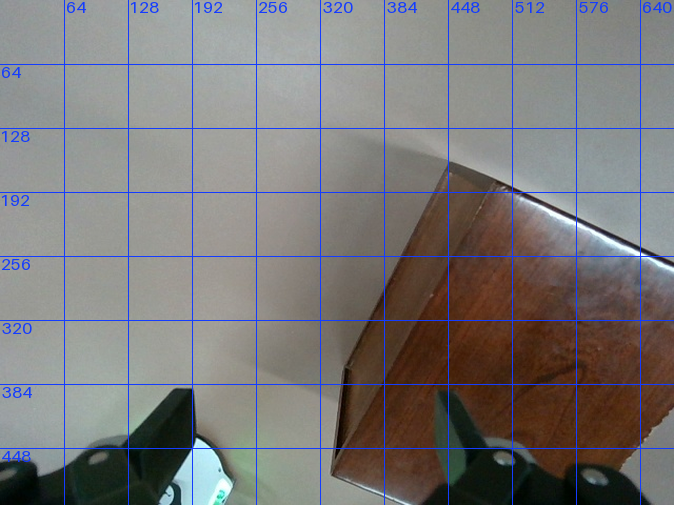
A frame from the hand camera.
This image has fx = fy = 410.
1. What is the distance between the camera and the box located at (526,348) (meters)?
about 0.375m
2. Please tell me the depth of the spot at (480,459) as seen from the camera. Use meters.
about 0.108m
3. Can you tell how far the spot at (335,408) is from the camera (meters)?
about 0.659m
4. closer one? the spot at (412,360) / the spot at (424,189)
the spot at (412,360)
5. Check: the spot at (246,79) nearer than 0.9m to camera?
yes
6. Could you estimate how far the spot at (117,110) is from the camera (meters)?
about 0.548m
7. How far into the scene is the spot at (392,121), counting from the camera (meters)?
about 0.527m
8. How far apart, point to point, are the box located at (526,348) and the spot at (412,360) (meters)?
about 0.105m
